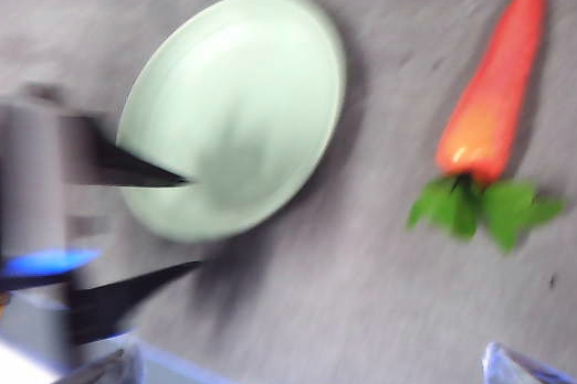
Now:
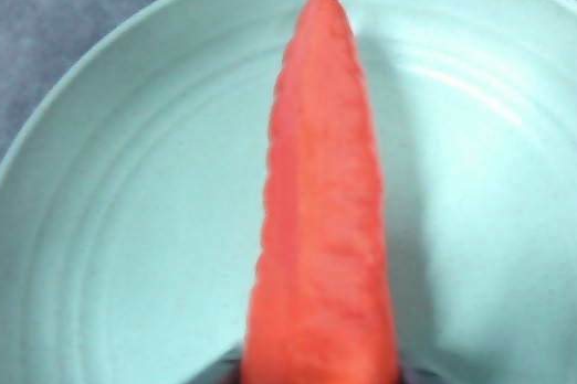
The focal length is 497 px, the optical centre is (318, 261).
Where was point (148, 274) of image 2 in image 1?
[183, 152]
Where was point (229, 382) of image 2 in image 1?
on the gripper
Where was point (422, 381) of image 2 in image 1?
on the gripper
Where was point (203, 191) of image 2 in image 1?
[196, 117]
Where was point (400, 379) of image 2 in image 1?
on the gripper
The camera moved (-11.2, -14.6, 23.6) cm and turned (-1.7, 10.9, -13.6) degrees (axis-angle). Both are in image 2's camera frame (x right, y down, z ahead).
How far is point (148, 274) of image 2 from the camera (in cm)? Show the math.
Match in image 1: (183, 152)
Lens distortion: small
Without the rotation = (183, 152) rotated by (1.7, -10.9, 13.6) degrees = (109, 86)
Parallax in y = 86 - 274 = -188 px
Pixels from centre = 86 - 261 = -175 px
Depth = (focal length * move down - pixels from centre * move ahead) / parallax = (497 * (-14.6) - (-175) * 23.6) / (-188) = (-7256.2 - (-4130)) / (-188) = -3126.2 / (-188) = 16.6 cm
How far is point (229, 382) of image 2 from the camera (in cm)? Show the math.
Match in image 1: it moves with the camera, so can't triangulate
Depth ≈ 11.0 cm
